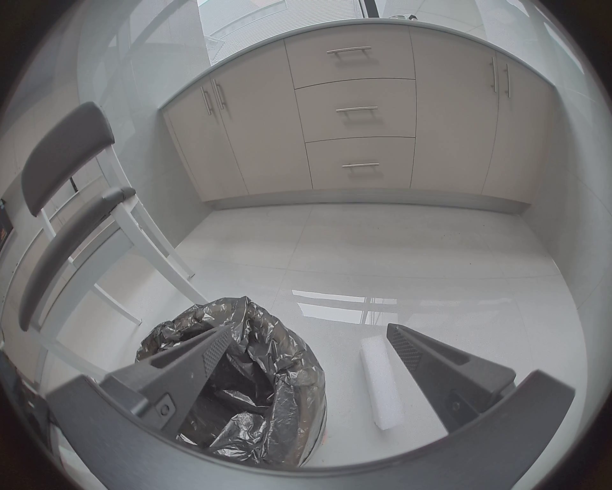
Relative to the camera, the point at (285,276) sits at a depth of 555mm.
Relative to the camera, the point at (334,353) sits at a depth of 347mm.
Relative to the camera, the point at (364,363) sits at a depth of 250mm.
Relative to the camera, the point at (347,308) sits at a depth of 429mm.
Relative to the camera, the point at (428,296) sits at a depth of 394mm.
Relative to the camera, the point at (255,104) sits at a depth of 542mm.
